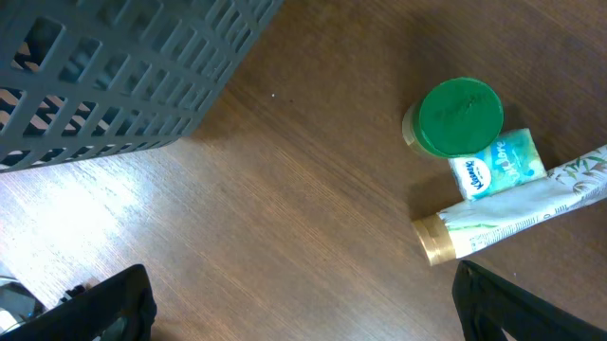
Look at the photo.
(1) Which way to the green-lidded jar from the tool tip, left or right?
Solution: right
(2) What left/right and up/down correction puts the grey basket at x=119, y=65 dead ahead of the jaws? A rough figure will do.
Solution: 11 centimetres left, then 5 centimetres up
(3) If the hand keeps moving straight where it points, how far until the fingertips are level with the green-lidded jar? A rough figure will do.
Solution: 17 centimetres
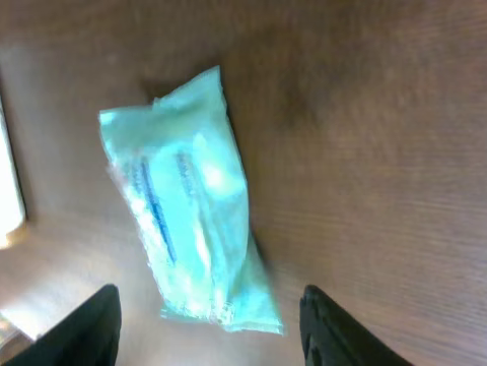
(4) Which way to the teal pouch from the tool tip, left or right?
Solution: left
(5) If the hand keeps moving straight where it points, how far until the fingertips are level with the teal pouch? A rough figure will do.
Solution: 7 centimetres
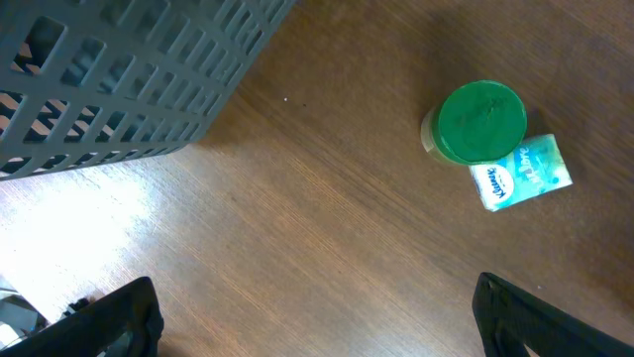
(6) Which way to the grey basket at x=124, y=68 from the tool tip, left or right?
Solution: left
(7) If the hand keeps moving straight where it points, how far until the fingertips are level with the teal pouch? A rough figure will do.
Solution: 20 centimetres
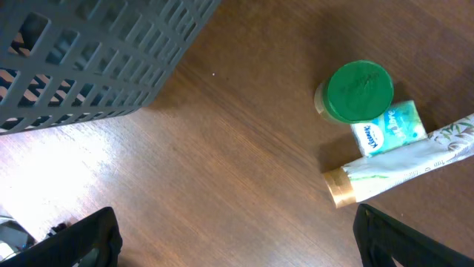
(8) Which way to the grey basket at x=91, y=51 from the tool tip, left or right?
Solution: left
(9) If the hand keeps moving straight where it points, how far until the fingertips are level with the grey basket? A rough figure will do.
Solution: 13 centimetres
